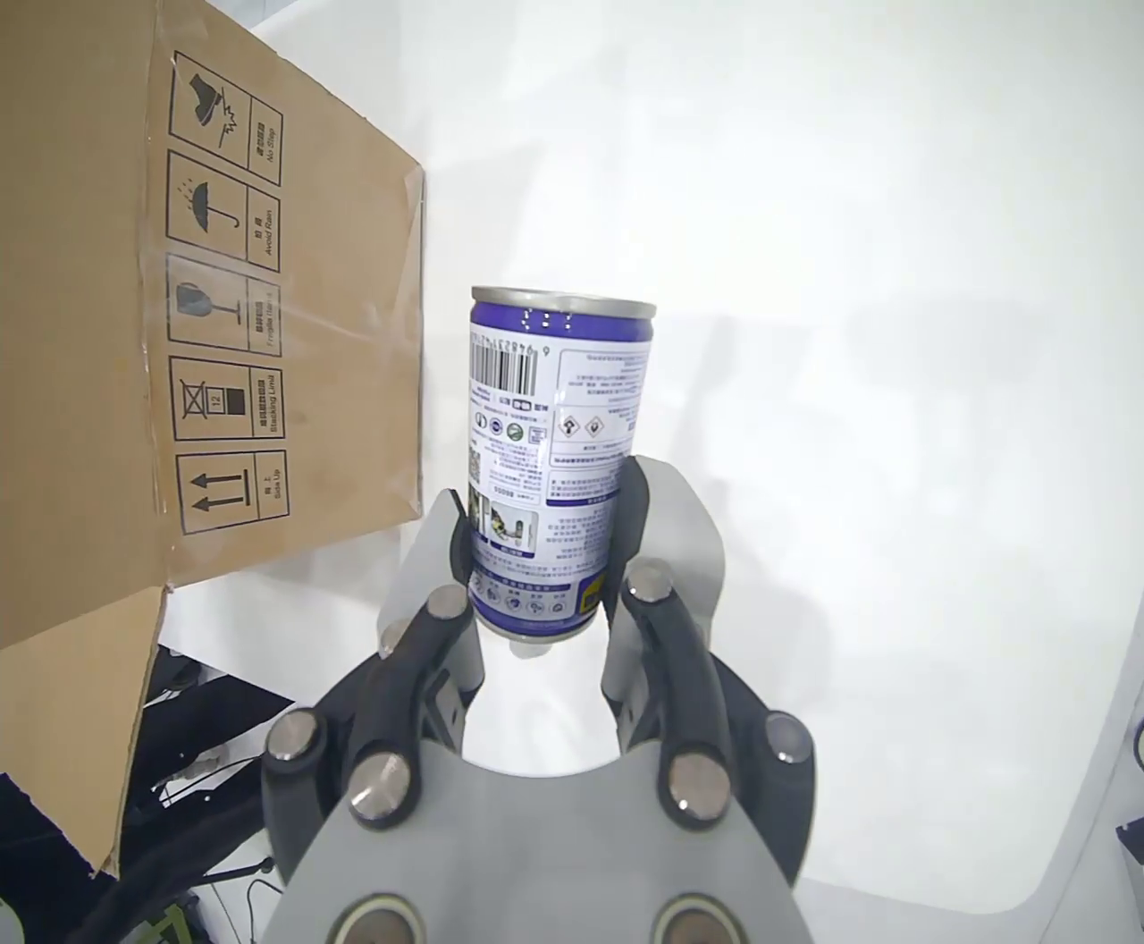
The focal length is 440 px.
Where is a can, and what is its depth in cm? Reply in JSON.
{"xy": [555, 403], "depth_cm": 9.3}
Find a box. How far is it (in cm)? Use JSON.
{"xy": [224, 356], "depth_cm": 18.5}
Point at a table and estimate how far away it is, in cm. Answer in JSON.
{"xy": [848, 356], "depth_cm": 20.9}
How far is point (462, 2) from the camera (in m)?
0.262
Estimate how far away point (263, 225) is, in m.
0.192
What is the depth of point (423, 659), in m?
0.076
